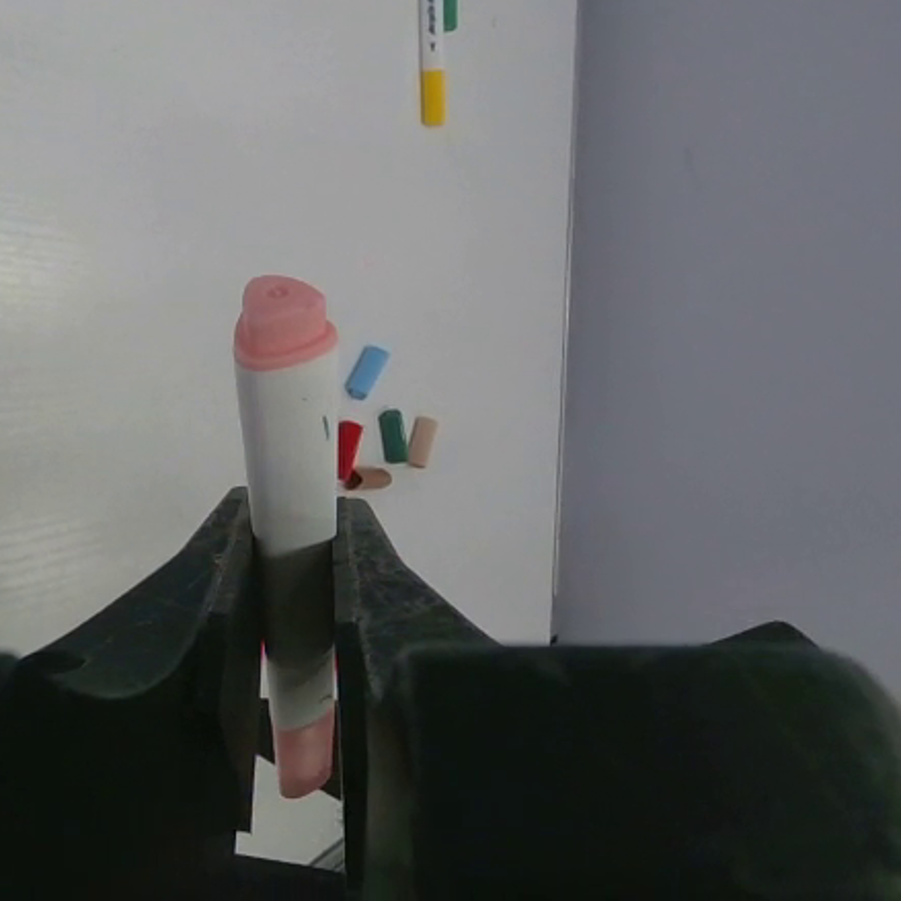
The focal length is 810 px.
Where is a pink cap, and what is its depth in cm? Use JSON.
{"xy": [282, 331], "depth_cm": 10.6}
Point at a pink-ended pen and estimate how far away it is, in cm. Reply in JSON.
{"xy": [288, 376], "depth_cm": 10.8}
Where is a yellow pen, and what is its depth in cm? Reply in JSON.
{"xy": [438, 50], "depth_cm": 47.7}
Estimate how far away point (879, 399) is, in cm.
59.4
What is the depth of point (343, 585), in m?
0.097
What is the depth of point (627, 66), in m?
0.683
